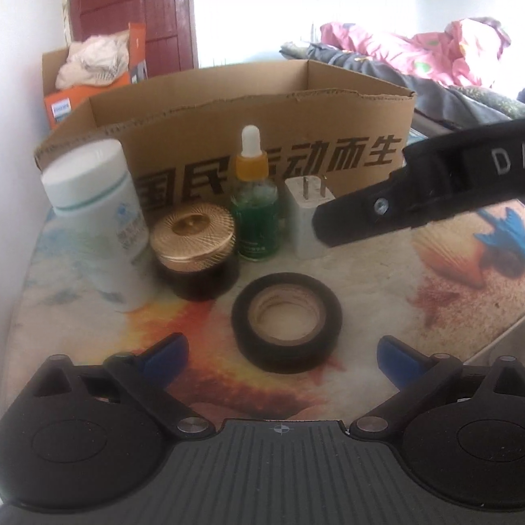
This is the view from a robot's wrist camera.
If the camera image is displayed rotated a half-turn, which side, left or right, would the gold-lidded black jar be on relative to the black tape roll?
right
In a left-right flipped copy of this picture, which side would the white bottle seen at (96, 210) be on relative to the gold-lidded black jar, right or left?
right
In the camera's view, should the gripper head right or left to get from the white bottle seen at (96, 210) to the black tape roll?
right
